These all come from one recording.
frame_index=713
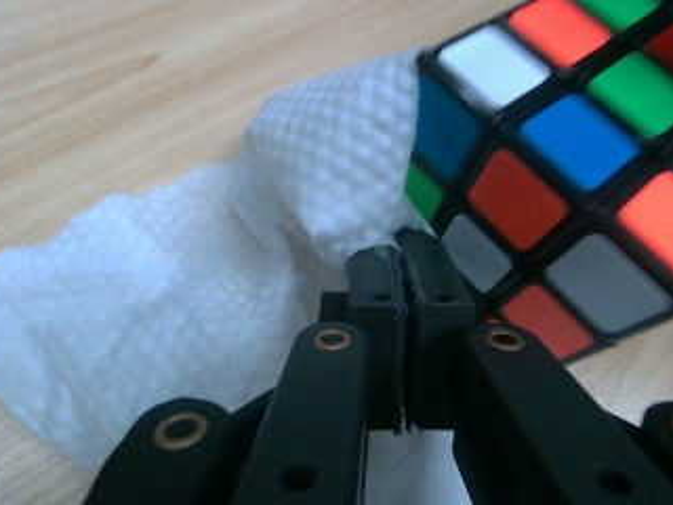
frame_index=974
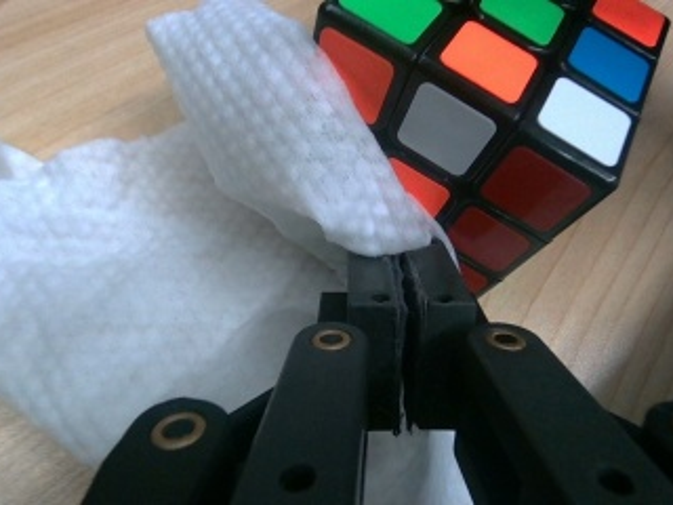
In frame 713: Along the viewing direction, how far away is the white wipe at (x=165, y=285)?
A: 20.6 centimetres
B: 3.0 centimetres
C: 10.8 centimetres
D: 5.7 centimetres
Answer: C
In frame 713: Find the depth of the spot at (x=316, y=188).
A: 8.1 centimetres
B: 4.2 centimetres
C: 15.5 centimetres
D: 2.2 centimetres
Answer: A
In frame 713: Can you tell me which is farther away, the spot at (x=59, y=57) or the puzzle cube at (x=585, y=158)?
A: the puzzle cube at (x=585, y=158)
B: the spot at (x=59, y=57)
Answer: B
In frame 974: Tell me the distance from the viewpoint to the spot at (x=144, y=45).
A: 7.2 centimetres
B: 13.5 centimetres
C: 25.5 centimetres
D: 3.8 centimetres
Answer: B
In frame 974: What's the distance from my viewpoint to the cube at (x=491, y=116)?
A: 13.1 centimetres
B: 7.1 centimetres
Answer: B
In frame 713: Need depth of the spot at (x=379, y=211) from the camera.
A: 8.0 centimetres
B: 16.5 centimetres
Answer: A
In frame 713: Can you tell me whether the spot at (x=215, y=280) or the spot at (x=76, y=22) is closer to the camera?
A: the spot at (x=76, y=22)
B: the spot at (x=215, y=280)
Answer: B
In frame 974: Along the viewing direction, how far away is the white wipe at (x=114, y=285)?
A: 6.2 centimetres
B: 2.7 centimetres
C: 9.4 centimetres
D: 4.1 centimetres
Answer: C
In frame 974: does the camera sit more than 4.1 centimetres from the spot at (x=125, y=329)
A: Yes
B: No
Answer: A
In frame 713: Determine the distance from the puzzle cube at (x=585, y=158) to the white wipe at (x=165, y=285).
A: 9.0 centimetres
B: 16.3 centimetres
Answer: A
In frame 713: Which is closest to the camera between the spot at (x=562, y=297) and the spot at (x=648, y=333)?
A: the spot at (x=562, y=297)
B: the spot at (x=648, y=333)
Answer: A
